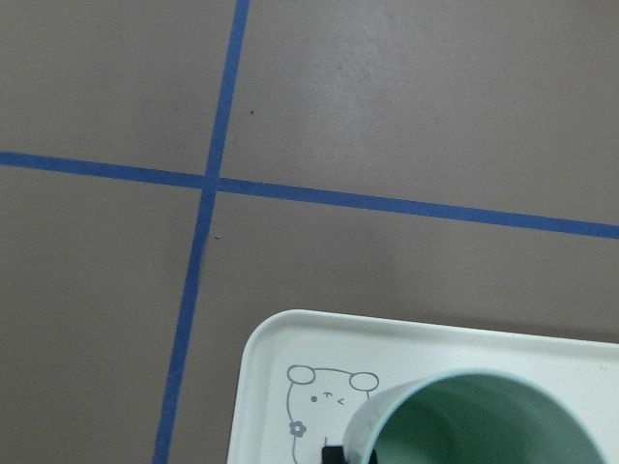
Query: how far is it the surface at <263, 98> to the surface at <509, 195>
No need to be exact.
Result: 193 mm.
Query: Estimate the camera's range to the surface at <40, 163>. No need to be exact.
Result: 313 mm.
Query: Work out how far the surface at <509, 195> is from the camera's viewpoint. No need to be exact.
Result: 324 mm.
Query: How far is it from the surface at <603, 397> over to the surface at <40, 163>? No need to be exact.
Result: 419 mm.
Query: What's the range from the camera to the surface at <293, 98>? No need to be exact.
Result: 330 mm.
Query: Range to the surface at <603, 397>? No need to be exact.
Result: 299 mm.
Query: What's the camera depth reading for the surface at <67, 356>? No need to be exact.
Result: 291 mm.
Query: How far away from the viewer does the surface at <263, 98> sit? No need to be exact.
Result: 329 mm.
